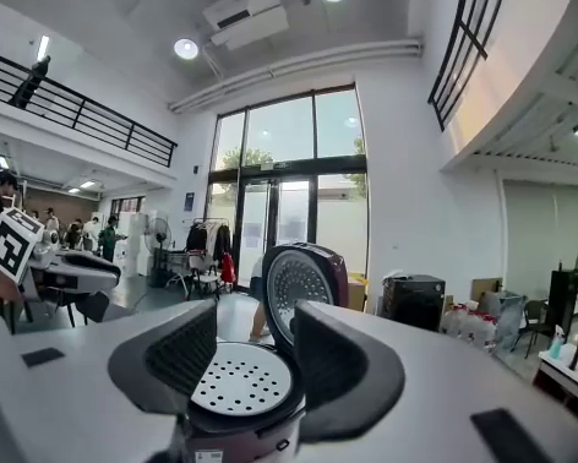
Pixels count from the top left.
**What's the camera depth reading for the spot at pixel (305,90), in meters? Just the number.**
3.61

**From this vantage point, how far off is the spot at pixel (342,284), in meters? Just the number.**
0.34

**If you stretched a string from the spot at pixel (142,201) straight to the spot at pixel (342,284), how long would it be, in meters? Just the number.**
6.78

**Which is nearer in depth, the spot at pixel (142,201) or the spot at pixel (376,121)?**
spot at pixel (376,121)

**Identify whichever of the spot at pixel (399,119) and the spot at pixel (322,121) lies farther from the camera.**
spot at pixel (322,121)

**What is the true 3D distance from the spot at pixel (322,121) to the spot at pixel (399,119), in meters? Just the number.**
1.51

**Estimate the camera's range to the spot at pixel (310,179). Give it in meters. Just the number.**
3.52

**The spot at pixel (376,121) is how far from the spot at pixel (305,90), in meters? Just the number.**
1.88

